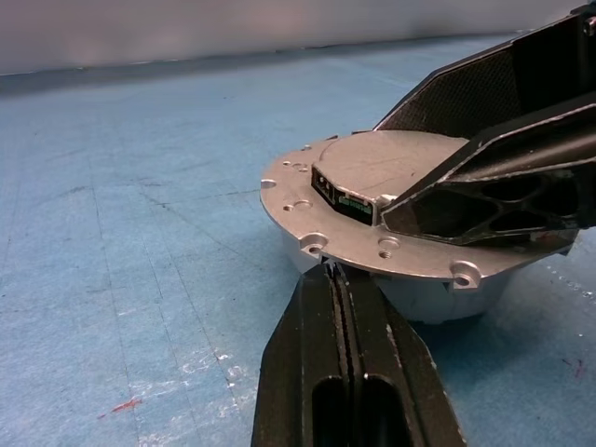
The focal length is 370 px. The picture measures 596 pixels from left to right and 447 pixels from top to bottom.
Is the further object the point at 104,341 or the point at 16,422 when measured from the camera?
the point at 104,341

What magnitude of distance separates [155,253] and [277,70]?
0.339 meters

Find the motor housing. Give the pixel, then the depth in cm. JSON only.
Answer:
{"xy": [423, 299], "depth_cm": 9.8}

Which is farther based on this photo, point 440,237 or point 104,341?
point 104,341

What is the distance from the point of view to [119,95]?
0.355 metres

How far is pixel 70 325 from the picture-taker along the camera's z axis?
0.121 metres

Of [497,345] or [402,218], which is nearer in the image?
[402,218]

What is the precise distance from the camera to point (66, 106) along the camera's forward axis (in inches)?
12.82

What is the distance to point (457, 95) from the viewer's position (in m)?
0.121

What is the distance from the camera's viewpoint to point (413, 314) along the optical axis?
0.103 meters

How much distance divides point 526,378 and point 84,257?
0.163m

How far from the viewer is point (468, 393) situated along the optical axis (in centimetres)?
10.1

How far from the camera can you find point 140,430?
93mm

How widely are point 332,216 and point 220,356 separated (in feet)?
0.178

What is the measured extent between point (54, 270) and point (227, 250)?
6.8 centimetres

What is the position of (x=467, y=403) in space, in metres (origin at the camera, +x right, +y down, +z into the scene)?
(0.046, 0.048, 0.099)

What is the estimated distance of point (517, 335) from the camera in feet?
0.387

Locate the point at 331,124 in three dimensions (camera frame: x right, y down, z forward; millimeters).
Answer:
(25, -76, 277)
